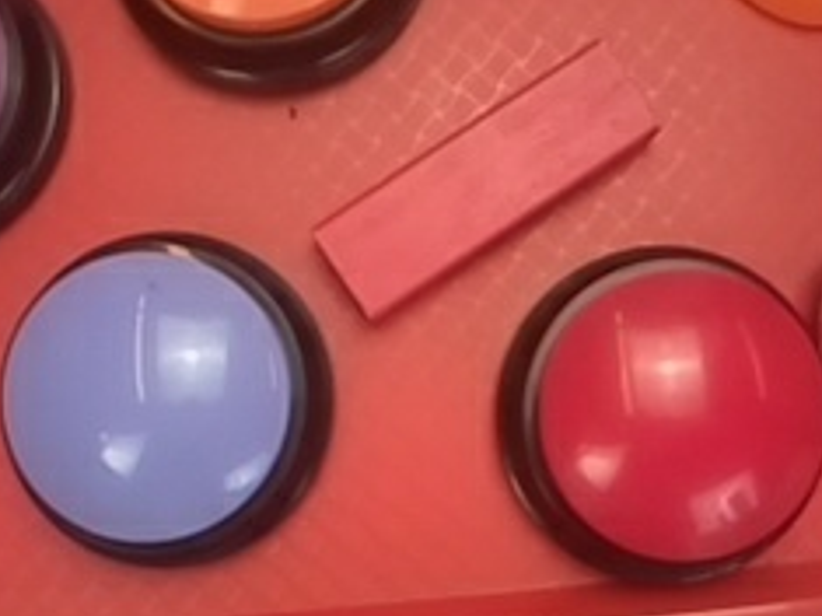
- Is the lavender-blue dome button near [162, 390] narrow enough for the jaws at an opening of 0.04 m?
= No
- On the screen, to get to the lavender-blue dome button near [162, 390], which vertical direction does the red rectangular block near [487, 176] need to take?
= down
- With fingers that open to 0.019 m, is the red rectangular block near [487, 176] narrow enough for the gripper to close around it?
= No
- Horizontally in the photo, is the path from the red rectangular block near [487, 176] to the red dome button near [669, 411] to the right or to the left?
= right
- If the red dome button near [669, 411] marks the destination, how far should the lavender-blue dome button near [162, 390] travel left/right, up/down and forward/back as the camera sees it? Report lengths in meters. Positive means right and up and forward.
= 0.118, -0.005, -0.002
